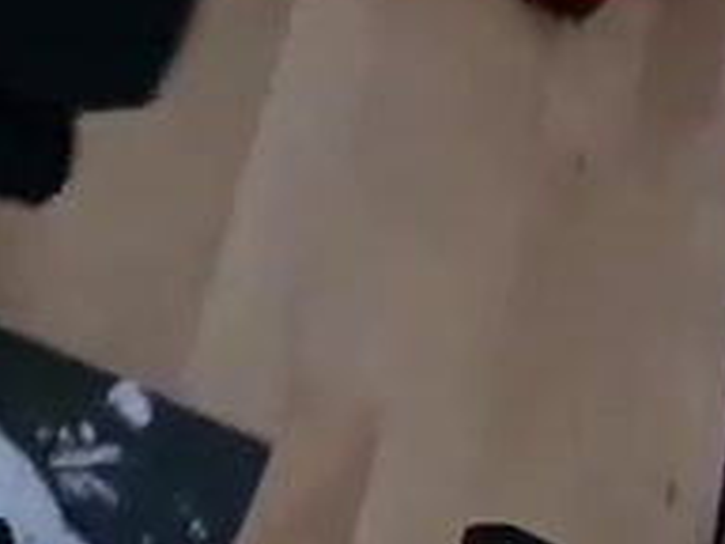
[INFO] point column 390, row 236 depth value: 544 mm.
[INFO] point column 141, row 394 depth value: 438 mm.
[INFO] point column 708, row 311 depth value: 601 mm.
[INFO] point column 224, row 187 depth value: 518 mm.
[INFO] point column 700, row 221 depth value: 615 mm.
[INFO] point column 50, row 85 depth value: 278 mm.
